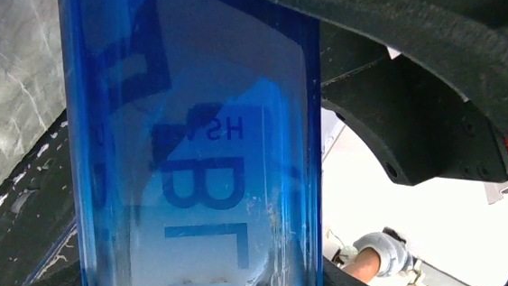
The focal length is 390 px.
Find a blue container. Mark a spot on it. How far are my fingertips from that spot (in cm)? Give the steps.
Where the fingertips would meet: pixel (213, 245), depth ≈ 14.9 cm
Blue container: pixel (192, 57), depth ≈ 8.6 cm
Forward = object depth - fingertip depth = 8.6 - 14.9 = -6.3 cm
Right of the fingertips ≈ -0.2 cm
Down from the fingertips ≈ -4.9 cm
Total distance = sqrt(forward^2 + right^2 + down^2) = sqrt((-6.3)^2 + (-0.2)^2 + (-4.9)^2) = 8.0 cm
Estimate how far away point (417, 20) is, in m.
0.068
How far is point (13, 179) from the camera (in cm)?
22.4
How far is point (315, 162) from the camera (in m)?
0.096
